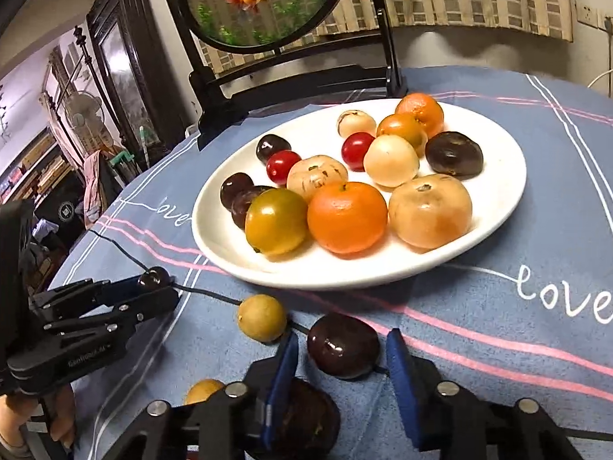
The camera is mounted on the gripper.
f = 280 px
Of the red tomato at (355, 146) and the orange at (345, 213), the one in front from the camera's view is the orange.
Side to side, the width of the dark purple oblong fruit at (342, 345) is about 3.1 centimeters.
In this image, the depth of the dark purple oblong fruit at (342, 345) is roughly 11.0 centimeters.
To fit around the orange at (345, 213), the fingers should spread 4.3 centimeters.
